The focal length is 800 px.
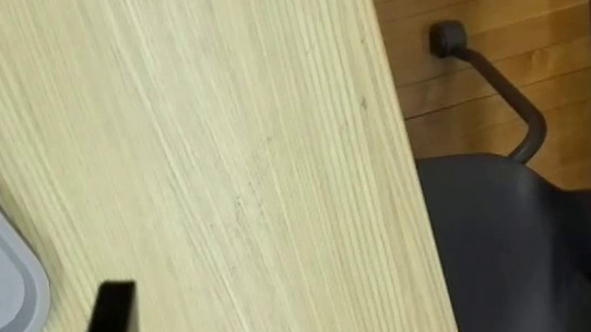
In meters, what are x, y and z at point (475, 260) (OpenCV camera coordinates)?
(0.228, 0.123, 1.052)

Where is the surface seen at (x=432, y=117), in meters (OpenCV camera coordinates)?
(0.262, -0.093, 1.608)

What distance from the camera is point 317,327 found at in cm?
68.7

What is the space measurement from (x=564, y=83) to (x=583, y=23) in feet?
0.391

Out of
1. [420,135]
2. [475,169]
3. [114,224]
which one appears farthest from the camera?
[420,135]

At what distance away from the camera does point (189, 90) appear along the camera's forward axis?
602mm

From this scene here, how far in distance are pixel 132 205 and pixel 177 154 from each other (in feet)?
0.175

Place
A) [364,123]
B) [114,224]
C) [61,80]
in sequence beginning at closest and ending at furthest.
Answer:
1. [61,80]
2. [114,224]
3. [364,123]

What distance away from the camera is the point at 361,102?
2.124 ft

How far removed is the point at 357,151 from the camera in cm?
65.7

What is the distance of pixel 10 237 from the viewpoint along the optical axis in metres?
0.570

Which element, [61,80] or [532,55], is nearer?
[61,80]

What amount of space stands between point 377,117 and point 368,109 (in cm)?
1.0

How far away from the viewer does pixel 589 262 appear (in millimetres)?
1000

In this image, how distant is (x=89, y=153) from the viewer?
0.590m

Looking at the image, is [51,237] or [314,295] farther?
[314,295]

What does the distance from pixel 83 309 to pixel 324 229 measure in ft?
0.683

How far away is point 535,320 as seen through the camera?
1086mm

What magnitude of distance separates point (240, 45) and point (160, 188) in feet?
0.412

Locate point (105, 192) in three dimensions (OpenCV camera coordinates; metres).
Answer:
(-0.146, 0.020, 0.600)

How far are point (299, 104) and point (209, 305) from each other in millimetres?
180

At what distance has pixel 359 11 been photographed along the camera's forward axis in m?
0.628

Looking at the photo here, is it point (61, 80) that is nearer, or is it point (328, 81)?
point (61, 80)
